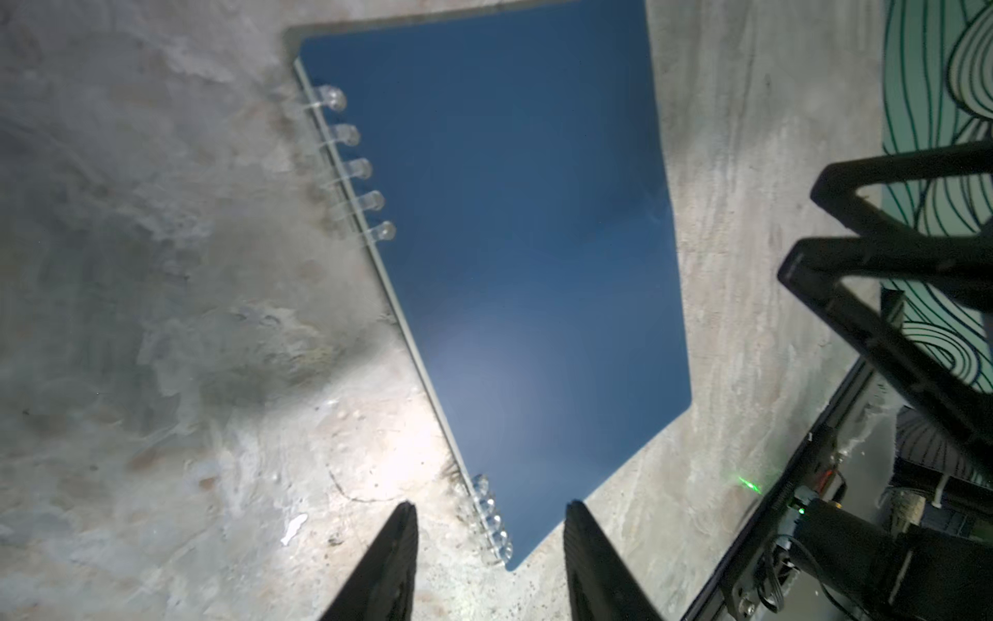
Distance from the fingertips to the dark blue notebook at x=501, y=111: 0.138 m.
